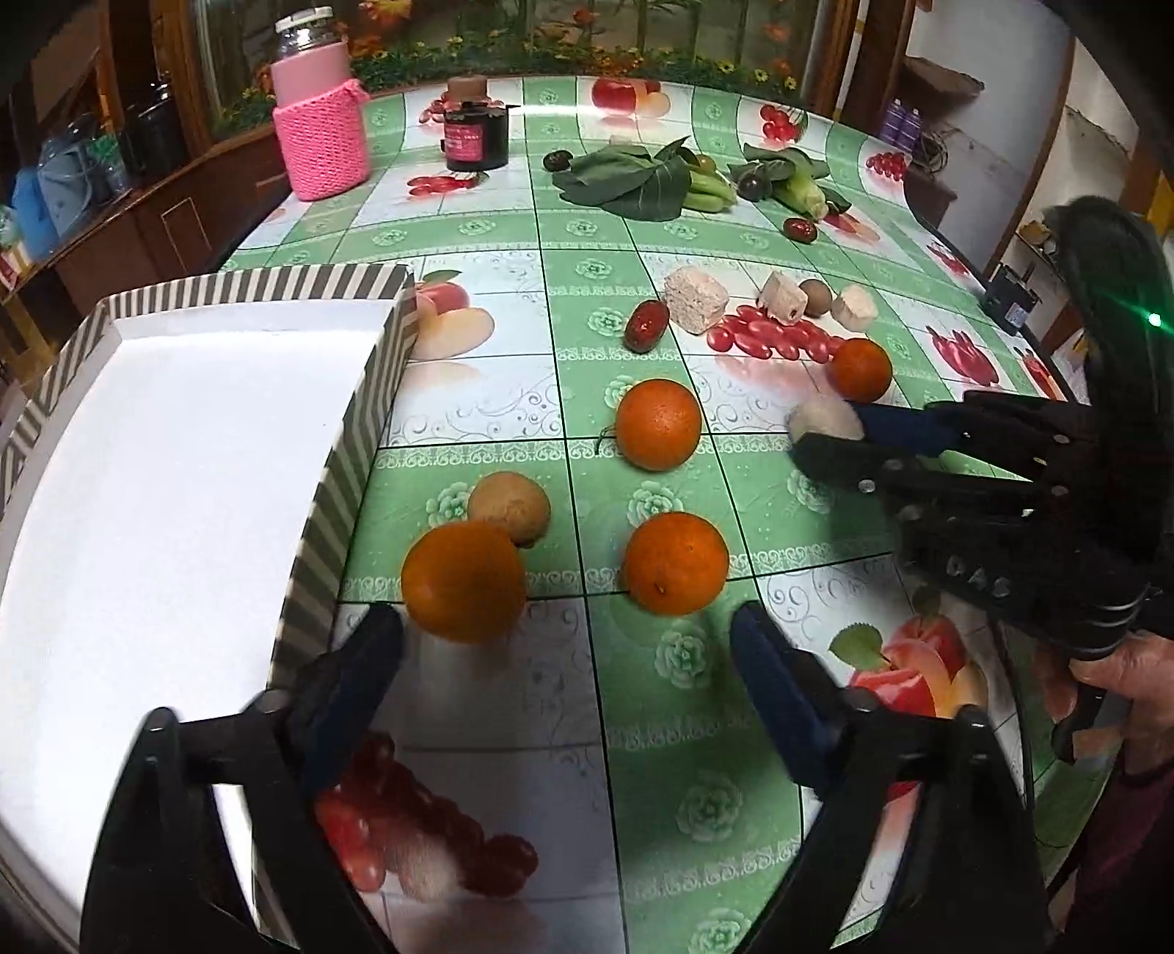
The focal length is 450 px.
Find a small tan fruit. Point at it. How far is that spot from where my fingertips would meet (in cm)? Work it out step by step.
Where the fingertips would meet: pixel (564, 599), depth ≈ 13.1 cm
Small tan fruit: pixel (503, 498), depth ≈ 13.2 cm
Forward = object depth − fingertip depth = 13.2 − 13.1 = 0.1 cm
Right of the fingertips ≈ -1.8 cm
Down from the fingertips ≈ -3.0 cm
Straight-line distance = √(forward² + right² + down²) = √(0.1² + (-1.8)² + (-3.0)²) = 3.5 cm
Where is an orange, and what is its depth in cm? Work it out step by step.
Position in the image: (674, 568)
Edges: (663, 614), (688, 514)
Span in pixels = √((688 − 663)² + (614 − 514)²) = 103 px
Physical span ≈ 3.0 cm
Depth = focal length × physical span ÷ span in pixels = 450 × 3.0 ÷ 103 = 13.1 cm
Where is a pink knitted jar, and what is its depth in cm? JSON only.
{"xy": [320, 130], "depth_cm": 24.5}
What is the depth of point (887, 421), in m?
0.152
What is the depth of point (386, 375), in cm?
15.7
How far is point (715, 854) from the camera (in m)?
0.092
